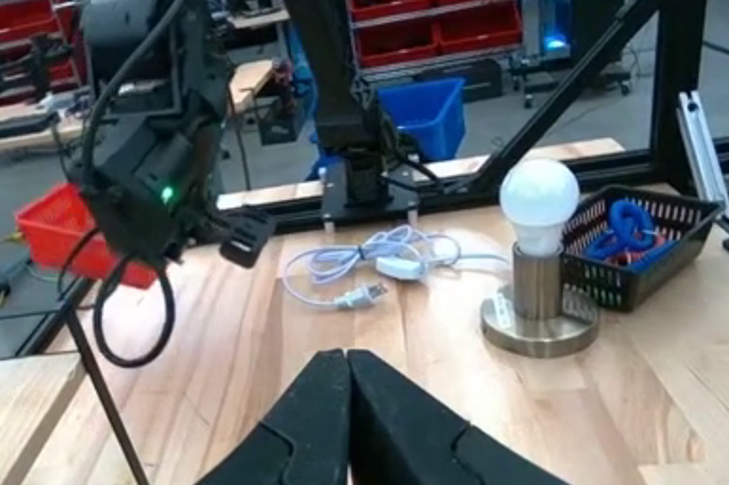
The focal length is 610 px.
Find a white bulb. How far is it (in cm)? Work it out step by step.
Location: (541, 193)
Endpoints: (540, 159), (540, 255)
Span in pixels = 255 - 159 = 96 px
Physical span ≈ 7.8 cm
Distance = focal length × physical span / span in pixels = 610 × 7.8 / 96 = 49.6 cm
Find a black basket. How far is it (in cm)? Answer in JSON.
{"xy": [620, 287], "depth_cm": 52.1}
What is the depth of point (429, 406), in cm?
8.0
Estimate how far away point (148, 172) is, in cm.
39.2
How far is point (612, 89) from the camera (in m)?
3.688
